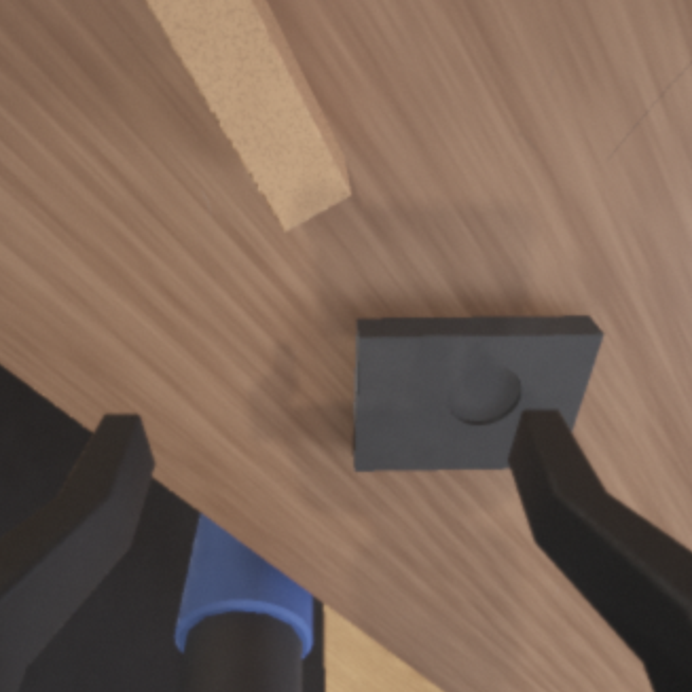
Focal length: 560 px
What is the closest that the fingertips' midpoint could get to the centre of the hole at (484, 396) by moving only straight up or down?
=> Roughly 11.0 cm.
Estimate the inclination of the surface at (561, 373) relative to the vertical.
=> Roughly 90°.
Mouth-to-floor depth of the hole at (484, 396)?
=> Roughly 0.3 cm.
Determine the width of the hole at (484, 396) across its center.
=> Roughly 3.4 cm.
